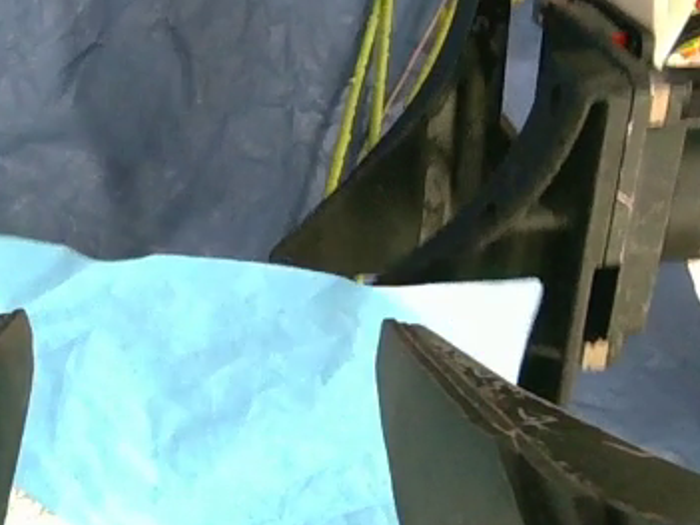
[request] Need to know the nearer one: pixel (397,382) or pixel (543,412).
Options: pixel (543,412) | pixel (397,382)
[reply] pixel (543,412)
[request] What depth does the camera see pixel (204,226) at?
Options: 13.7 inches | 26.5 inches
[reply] 13.7 inches
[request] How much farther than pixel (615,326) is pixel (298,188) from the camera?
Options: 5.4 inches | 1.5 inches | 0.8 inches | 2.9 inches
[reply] 5.4 inches
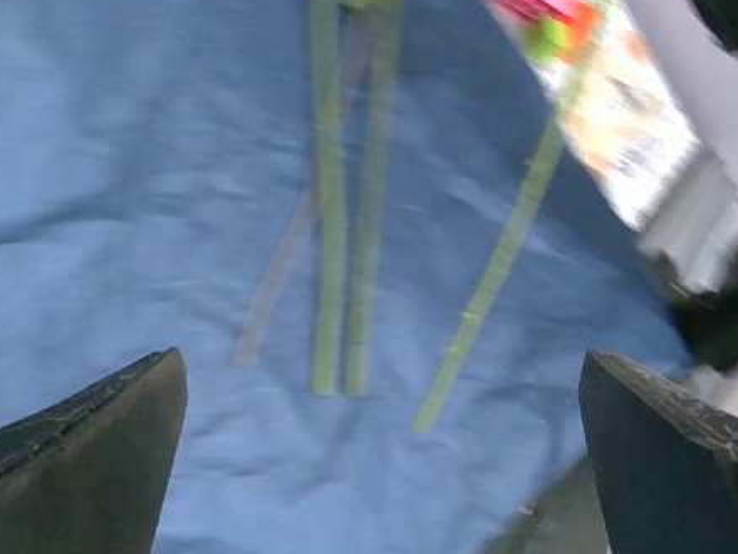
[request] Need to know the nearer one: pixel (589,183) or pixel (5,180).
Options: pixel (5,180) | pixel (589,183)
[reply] pixel (5,180)
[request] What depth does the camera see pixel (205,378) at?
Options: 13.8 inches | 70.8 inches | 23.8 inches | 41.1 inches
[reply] 13.8 inches
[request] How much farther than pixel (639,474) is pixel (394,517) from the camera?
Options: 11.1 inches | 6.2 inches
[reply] 11.1 inches
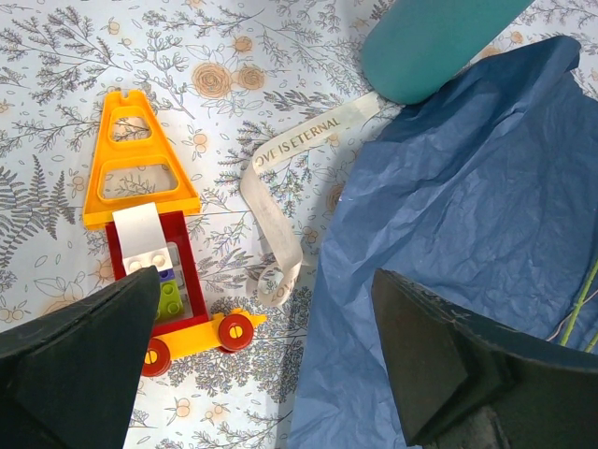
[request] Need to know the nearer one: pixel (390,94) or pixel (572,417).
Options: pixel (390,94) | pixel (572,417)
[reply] pixel (572,417)
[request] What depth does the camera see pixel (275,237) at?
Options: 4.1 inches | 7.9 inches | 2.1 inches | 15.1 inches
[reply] 15.1 inches
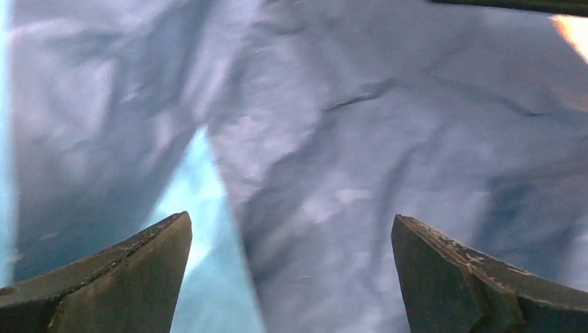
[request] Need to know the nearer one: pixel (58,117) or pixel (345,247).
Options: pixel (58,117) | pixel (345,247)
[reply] pixel (58,117)
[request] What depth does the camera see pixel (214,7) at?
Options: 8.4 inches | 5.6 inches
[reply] 8.4 inches
